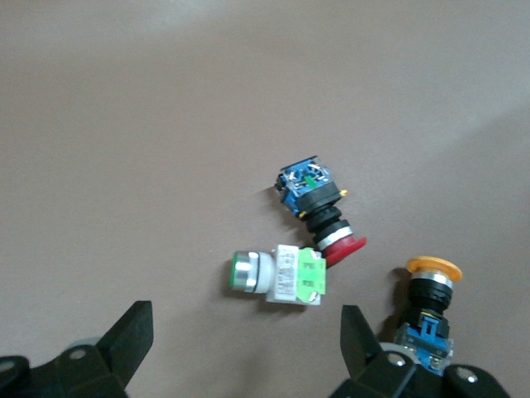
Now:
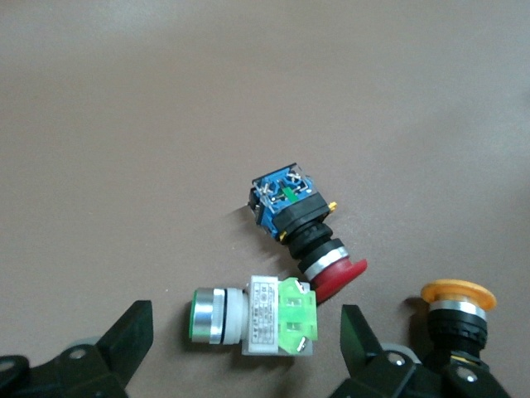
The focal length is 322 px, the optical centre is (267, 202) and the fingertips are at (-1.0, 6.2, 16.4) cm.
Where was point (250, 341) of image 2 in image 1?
[275, 291]
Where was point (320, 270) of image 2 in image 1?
[330, 243]
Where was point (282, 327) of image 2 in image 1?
[300, 284]
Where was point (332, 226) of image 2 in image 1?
[341, 208]
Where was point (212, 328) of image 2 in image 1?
[248, 281]
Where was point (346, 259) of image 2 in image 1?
[351, 236]
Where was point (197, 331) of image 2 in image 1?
[237, 282]
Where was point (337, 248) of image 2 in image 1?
[344, 227]
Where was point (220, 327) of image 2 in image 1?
[254, 280]
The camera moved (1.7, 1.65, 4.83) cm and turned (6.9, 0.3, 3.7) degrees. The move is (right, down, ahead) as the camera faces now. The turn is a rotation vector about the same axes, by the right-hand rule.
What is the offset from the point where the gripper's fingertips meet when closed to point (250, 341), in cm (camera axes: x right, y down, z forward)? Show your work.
In image 1: (275, 291)
Lens distortion: small
Corrected for the turn = (275, 291) rotated by (-6.9, -0.3, -3.7) degrees = (281, 334)
Shift in x = 281 - 250 = 31 px
Pixels from centre = 281 - 267 = 14 px
Depth = (focal length * move right - pixels from centre * move ahead) / shift = (322 * 1.7 - 14 * 4.83) / 31 = (547.4 - 67.62) / 31 = 479.78 / 31 = 15.5 cm
Right of the camera = (x - centre x) * depth / focal length = (250 - 267) * 15.5 / 322 = -0.8 cm
Down from the camera = (y - centre y) * depth / focal length = (341 - 202) * 15.5 / 322 = 6.7 cm
From the fingertips = (right, down, depth) - fingertips = (-0.8, 6.7, 15.5) - (-1.0, 6.2, 16.4) = (0.2, 0.5, -0.9) cm
Is that point where the fingertips would close? yes
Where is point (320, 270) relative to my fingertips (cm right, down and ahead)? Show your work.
In image 1: (330, 243)
Lens distortion: small
Corrected for the turn = (330, 243) rotated by (-6.9, -0.3, -3.7) degrees = (333, 279)
Shift in x = 333 - 320 = 13 px
Pixels from centre = 333 - 267 = 66 px
Depth = (focal length * move right - pixels from centre * move ahead) / shift = (322 * 1.7 - 66 * 4.83) / 13 = (547.4 - 318.78) / 13 = 228.62 / 13 = 17.6 cm
Right of the camera = (x - centre x) * depth / focal length = (320 - 267) * 17.6 / 322 = 2.9 cm
Down from the camera = (y - centre y) * depth / focal length = (270 - 202) * 17.6 / 322 = 3.7 cm
From the fingertips = (right, down, depth) - fingertips = (2.9, 3.7, 17.6) - (-1.0, 6.2, 16.4) = (3.9, -2.5, 1.2) cm
Is that point where the fingertips would close? no
